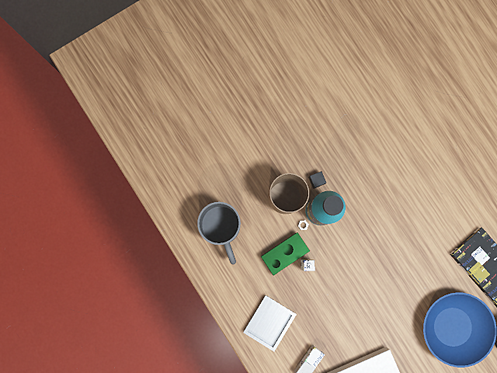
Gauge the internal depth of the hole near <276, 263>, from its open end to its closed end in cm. 2.1 centimetres.
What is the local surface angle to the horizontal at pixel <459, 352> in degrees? 42 deg.
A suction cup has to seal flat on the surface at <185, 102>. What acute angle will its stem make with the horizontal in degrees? 90 deg.
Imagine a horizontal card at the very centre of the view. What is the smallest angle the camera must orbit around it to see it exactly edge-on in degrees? 85 deg.
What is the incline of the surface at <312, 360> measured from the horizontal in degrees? 1 deg.
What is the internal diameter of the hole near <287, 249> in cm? 1.9 centimetres.
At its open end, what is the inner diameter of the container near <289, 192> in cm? 6.0 centimetres.
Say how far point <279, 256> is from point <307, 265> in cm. 5.4 centimetres.
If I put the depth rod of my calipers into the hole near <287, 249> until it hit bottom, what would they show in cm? 1.9 centimetres.
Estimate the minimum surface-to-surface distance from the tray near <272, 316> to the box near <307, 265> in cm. 6.9 centimetres.
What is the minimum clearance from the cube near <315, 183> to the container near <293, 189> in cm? 2.3 centimetres.
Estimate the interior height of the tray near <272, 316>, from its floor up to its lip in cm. 0.9 centimetres.
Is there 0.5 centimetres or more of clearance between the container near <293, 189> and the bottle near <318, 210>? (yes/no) Yes.
